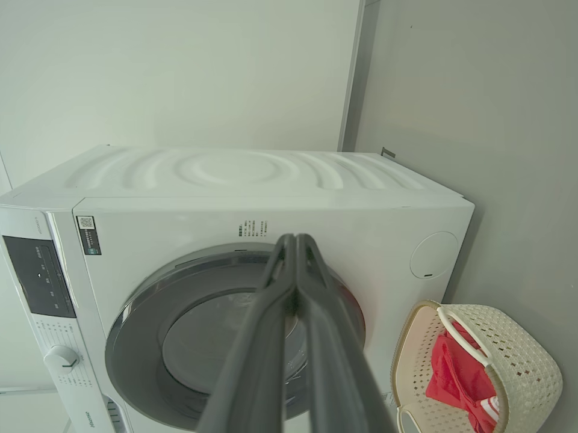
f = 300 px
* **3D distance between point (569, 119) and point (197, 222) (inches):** 20.7
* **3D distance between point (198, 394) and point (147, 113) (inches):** 30.3
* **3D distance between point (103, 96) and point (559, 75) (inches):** 39.7
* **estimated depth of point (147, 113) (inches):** 34.8
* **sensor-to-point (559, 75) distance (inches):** 16.0
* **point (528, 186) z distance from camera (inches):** 17.3
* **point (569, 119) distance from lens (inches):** 15.3
